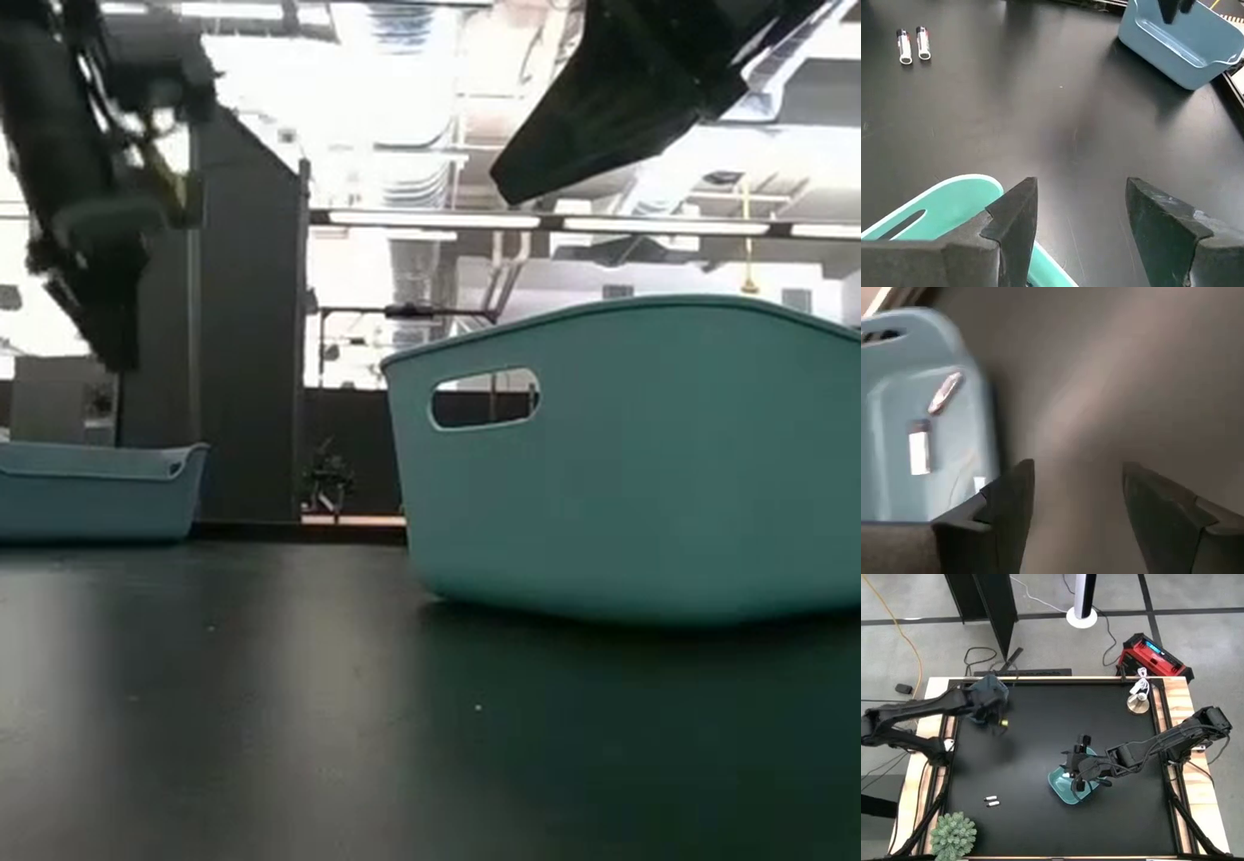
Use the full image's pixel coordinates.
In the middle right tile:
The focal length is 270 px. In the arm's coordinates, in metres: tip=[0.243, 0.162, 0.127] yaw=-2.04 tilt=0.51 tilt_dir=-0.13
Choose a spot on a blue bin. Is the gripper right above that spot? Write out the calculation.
Blue bin: at (878, 433)
Where the gripper would land: (1094, 469)
Error right in the image ~ -0.206 m
Error up in the image ~ 0.033 m
Image right, in the arm's axes = (cos(yaw), sin(yaw)) = (cos(-2.04), sin(-2.04)) = (-0.452, -0.892)
Image up, in the arm's axes = (-sin(yaw), cos(yaw)) = (0.892, -0.452)
Move = error right * image right + error up * image up = -0.206 * (-0.452, -0.892) + 0.033 * (0.892, -0.452) = (0.123, 0.169) m
New position = tip + move = (0.243, 0.162) + (0.123, 0.169) = (0.366, 0.331) m
Distance to move = sqrt(0.123**2 + 0.169**2) = 0.209 m
Lined up (within 0.02 m)? 0.209 >= 0.02, so no
